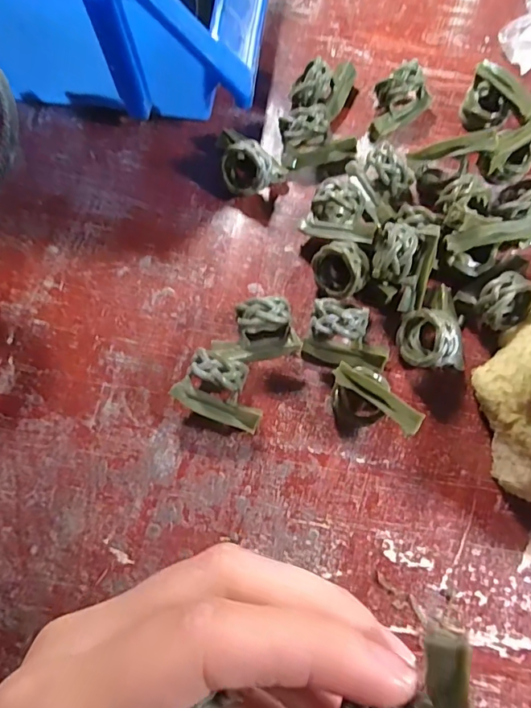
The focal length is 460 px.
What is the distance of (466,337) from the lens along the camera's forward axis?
213 mm

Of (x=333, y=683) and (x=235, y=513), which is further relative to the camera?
(x=235, y=513)

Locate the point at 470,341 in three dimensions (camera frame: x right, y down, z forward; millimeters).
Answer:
(94, -6, 212)

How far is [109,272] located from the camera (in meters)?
0.224

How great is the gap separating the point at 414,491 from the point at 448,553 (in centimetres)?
2.7

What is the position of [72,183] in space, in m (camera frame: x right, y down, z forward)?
(-0.100, -0.088, 0.238)

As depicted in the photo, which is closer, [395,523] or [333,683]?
[333,683]

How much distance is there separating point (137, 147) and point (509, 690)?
295mm

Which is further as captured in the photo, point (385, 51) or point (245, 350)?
point (385, 51)

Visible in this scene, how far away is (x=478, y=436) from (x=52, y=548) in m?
0.186

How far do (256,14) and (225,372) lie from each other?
18.0 centimetres

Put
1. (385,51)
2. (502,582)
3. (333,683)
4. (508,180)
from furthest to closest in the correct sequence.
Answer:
(385,51) > (508,180) > (502,582) > (333,683)

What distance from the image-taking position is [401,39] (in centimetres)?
26.2

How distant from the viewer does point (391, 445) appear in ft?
0.656

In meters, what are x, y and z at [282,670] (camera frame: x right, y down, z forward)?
(0.003, 0.061, 0.089)

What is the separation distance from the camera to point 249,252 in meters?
0.226

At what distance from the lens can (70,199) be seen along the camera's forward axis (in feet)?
0.774

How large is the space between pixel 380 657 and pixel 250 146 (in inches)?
7.93

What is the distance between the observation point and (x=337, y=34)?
0.865 feet

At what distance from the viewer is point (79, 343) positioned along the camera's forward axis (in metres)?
0.213

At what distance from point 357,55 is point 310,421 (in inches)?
8.20

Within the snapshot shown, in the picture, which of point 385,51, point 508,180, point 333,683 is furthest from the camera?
point 385,51

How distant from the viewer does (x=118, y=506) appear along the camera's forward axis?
19.4 centimetres
